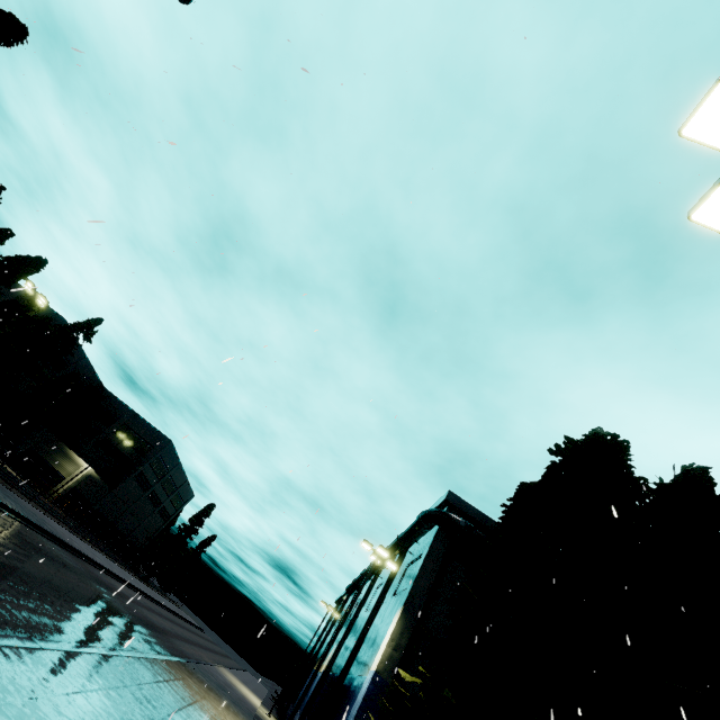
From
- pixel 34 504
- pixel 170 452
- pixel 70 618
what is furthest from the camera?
pixel 170 452

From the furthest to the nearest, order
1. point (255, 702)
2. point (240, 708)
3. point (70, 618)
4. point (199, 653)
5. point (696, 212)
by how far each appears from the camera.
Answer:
point (199, 653) → point (255, 702) → point (240, 708) → point (70, 618) → point (696, 212)

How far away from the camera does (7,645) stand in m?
6.62

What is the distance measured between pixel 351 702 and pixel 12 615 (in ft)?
63.6

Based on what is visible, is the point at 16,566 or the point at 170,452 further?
the point at 170,452

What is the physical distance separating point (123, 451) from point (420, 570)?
52.1 meters

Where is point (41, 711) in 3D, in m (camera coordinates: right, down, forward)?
(-5.07, 5.58, 5.72)

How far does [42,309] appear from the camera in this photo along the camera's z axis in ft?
151

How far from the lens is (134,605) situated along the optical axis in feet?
89.8

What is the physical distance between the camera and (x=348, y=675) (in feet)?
82.8

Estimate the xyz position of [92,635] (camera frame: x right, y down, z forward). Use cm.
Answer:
(-945, 973, 1273)

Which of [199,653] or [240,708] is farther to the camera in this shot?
[199,653]

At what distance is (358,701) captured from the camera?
17.5 metres

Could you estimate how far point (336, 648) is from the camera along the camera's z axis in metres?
34.2

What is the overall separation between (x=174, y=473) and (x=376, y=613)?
49.7m

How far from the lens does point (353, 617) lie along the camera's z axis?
3600 cm

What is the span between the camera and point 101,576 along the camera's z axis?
88.9 feet

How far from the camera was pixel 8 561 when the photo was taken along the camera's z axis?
1234cm

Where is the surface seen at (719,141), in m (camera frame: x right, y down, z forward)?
(4.91, -2.99, 4.91)

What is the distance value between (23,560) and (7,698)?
38.9 ft

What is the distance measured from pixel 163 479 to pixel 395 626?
5544cm

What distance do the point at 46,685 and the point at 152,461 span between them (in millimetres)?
57626

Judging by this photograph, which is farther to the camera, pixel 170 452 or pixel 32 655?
pixel 170 452
